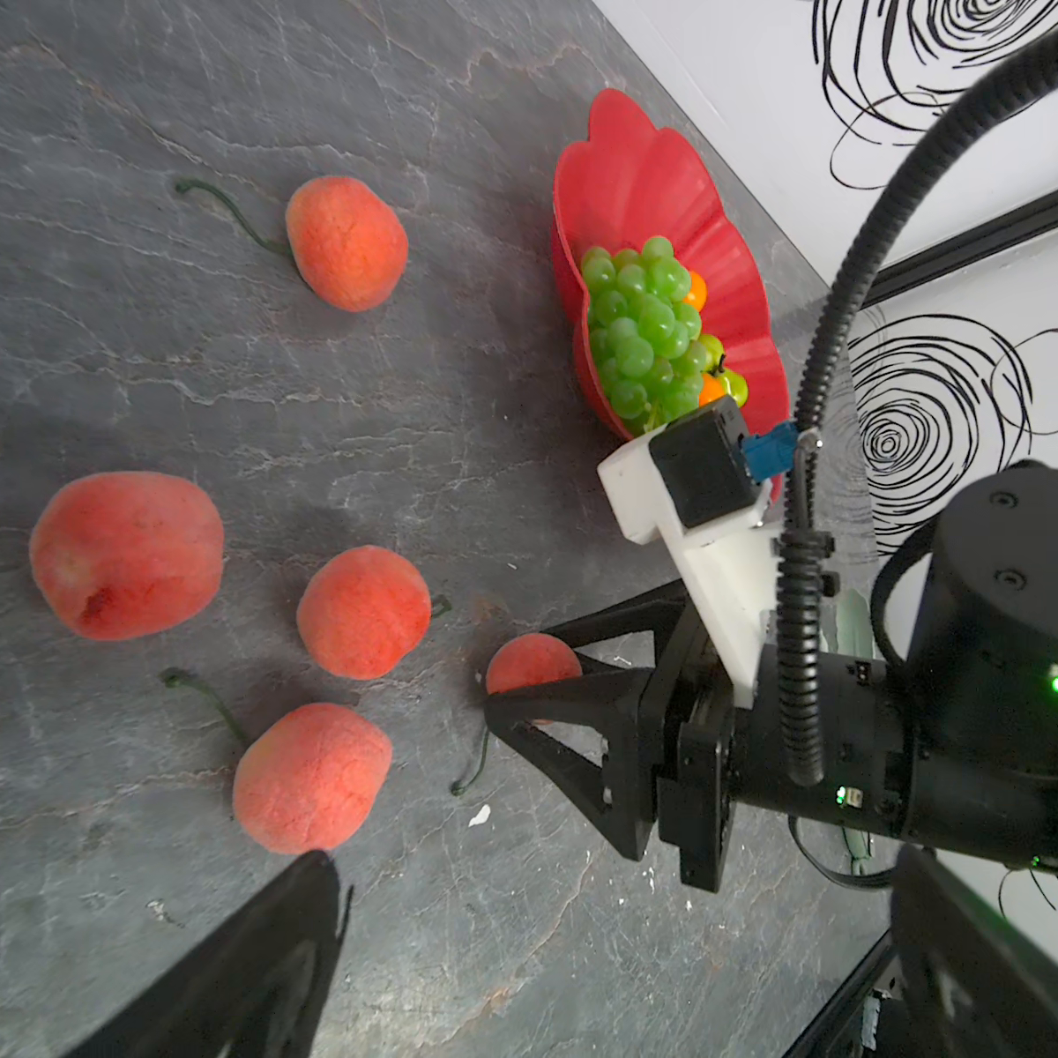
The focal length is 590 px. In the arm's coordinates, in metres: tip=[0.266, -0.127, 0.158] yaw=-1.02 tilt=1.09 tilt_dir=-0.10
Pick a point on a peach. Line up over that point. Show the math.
Peach: at (532, 663)
Going straight down, the gripper lands at: (288, 821)
Gap right in the image ≈ 0.091 m
Gap up in the image ≈ 0.049 m
Image right, in the arm's axes = (cos(yaw), sin(yaw)) = (cos(-1.02), sin(-1.02)) = (0.523, -0.852)
Image up, in the arm's axes = (-sin(yaw), cos(yaw)) = (0.852, 0.523)
Move = gap right × image right + gap up × image up = 0.091 × (0.523, -0.852) + 0.049 × (0.852, 0.523) = (0.089, -0.052) m
Goal = tip + move = (0.266, -0.127) + (0.089, -0.052) = (0.355, -0.179) m
Distance to move = √(0.089² + (-0.052)²) = 0.103 m
Lined up before the move (within 0.02 m)? 0.103 ≥ 0.02, so no
